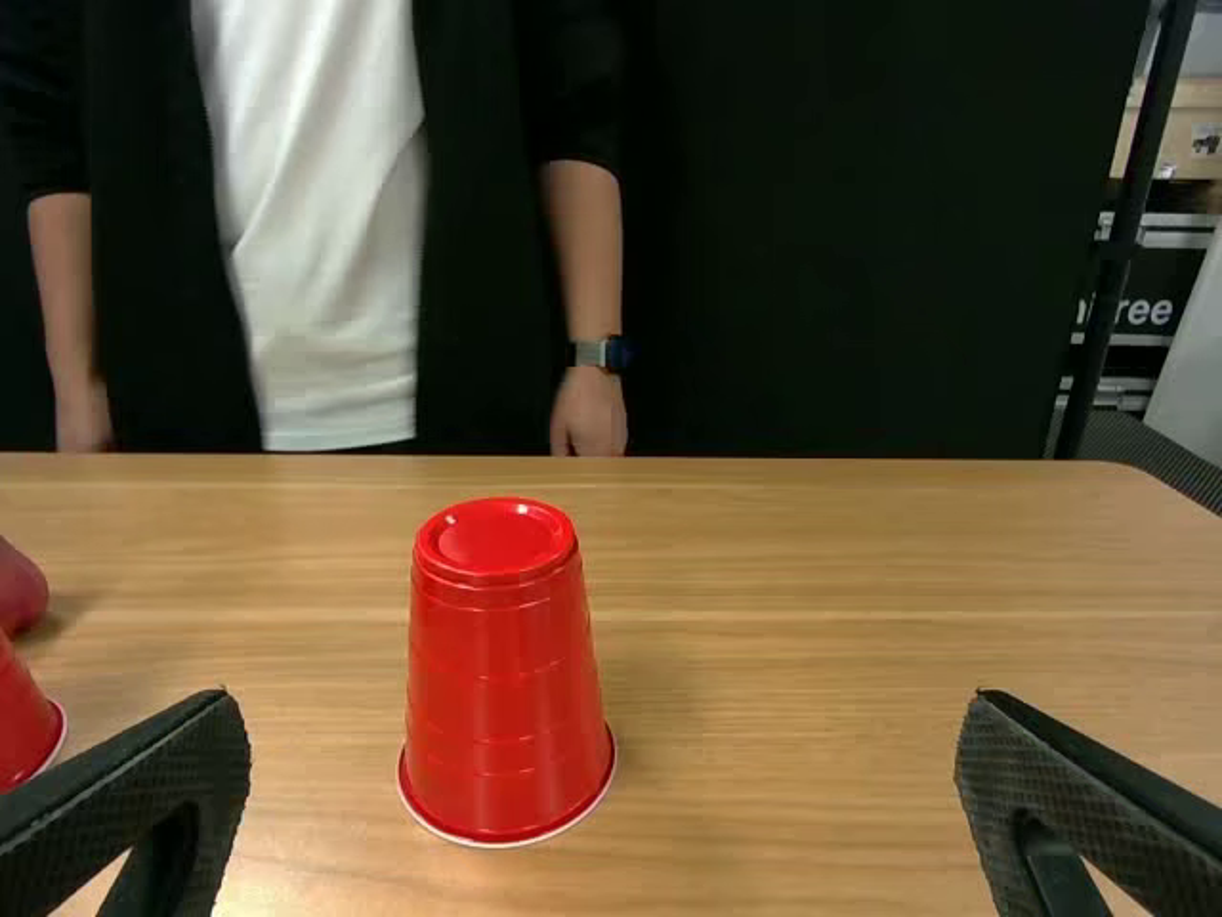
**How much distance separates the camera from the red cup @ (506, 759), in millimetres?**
283

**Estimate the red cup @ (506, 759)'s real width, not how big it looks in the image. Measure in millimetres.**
73

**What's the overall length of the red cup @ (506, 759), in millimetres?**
137

